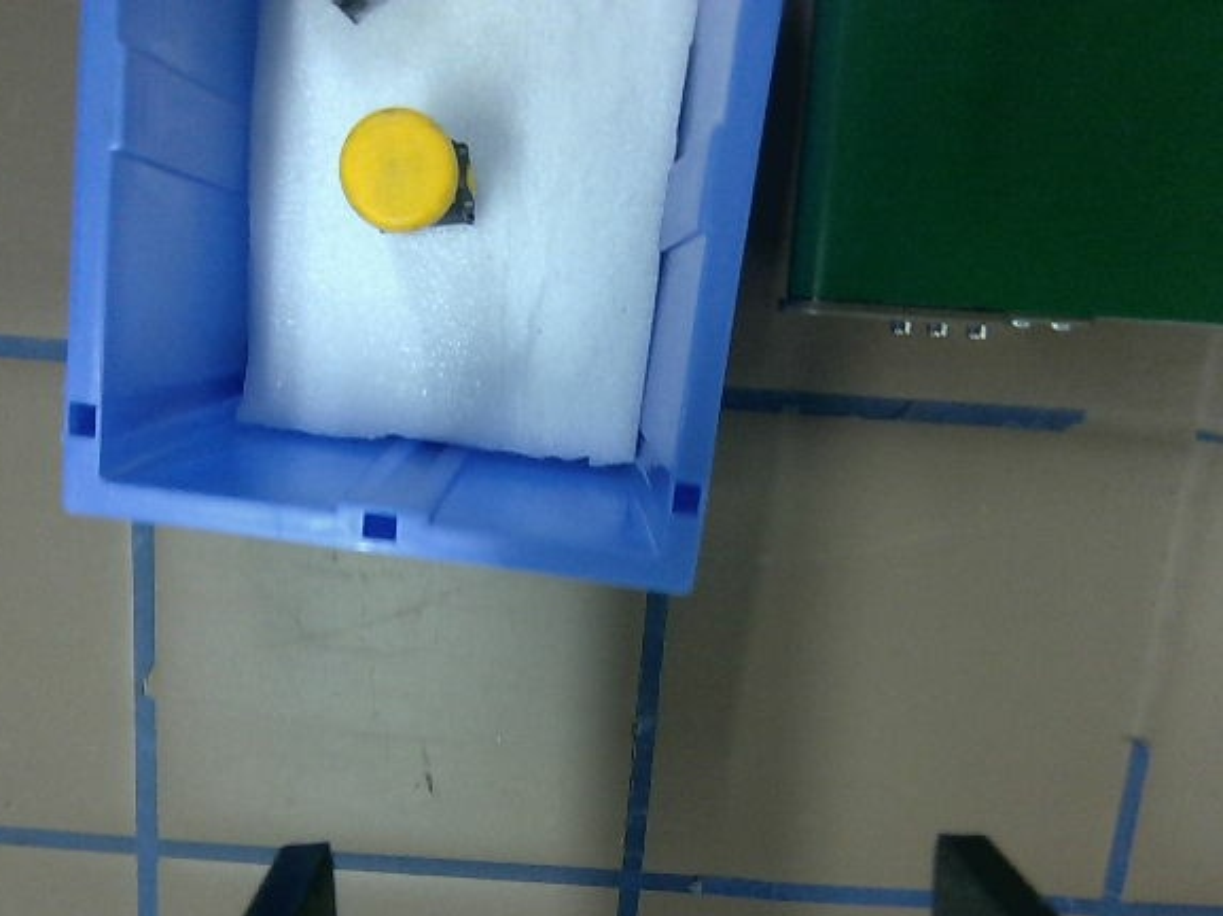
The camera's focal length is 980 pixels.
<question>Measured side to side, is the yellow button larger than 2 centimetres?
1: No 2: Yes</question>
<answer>2</answer>
